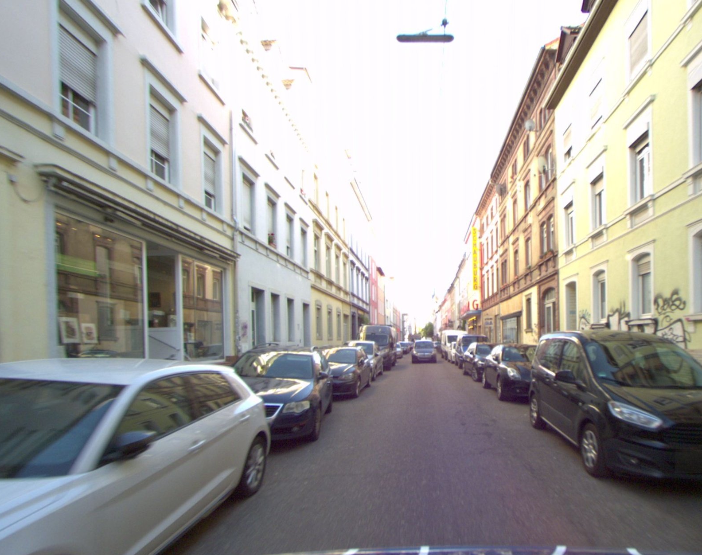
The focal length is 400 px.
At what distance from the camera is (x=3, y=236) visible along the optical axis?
676cm

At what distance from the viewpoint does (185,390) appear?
3.63 metres

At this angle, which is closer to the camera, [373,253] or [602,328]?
[602,328]

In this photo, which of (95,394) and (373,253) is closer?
(95,394)

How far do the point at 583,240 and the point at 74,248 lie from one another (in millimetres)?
15423

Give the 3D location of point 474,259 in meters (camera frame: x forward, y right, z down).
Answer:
(40.11, 12.75, -1.82)

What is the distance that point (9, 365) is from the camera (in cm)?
652

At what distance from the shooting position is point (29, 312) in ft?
22.8

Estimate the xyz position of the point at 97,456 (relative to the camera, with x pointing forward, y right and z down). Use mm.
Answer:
(2499, -1427, 1046)

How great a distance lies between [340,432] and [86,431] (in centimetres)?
539

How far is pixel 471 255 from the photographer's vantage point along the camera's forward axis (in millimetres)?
48289

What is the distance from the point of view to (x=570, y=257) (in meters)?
15.7

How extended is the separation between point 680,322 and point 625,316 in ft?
8.73

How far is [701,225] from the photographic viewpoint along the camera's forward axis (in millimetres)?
7723

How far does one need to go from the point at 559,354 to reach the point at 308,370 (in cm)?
433

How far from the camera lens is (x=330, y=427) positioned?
8.04 metres

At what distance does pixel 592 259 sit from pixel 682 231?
16.6 feet

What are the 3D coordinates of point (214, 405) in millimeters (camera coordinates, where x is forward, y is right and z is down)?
(3902, -1229, 1204)

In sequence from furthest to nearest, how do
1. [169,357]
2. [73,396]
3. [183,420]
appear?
[169,357], [183,420], [73,396]

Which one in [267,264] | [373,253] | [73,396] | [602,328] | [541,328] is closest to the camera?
[73,396]

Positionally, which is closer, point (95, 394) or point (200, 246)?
point (95, 394)

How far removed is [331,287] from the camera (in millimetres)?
26375

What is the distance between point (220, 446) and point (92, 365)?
21.2ft
